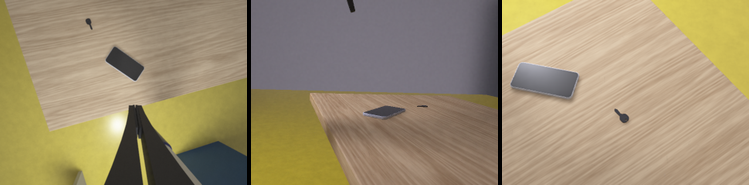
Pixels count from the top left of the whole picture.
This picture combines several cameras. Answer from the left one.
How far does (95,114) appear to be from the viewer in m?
0.381

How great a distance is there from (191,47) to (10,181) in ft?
6.251

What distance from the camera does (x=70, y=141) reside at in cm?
98.4

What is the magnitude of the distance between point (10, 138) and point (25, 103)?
390 mm

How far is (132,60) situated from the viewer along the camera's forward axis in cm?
37.1

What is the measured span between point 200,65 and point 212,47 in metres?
0.097

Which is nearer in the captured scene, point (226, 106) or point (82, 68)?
point (82, 68)

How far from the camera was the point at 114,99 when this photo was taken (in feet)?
1.261

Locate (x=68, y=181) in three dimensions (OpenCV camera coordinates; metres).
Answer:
(-0.602, 0.972, 1.013)

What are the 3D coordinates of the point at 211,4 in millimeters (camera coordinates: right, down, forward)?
(371, -373, 394)

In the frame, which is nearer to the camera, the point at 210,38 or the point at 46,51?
the point at 46,51

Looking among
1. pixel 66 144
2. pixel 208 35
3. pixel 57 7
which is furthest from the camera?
pixel 66 144

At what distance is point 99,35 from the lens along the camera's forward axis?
0.361 metres

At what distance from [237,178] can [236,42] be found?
106.9 cm

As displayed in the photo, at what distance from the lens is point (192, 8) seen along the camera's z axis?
387 millimetres

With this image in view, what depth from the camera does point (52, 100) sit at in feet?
1.186

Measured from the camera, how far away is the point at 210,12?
396 millimetres
